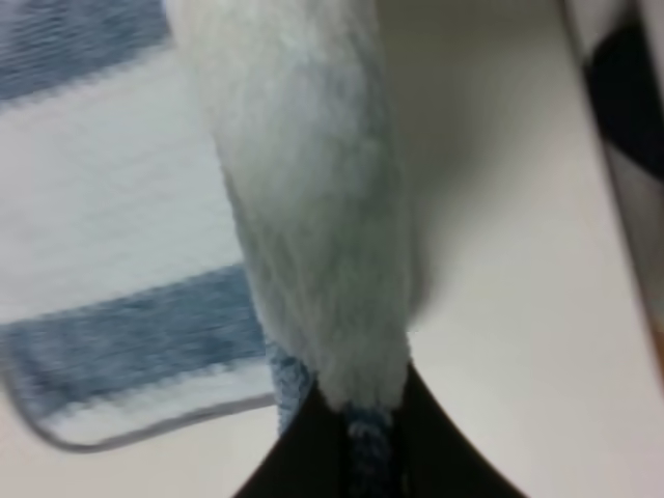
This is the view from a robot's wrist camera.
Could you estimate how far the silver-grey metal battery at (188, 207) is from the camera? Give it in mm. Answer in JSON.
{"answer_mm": null}
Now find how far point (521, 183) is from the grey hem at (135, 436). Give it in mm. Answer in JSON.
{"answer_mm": 200}
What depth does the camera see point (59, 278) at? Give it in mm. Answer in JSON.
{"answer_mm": 272}
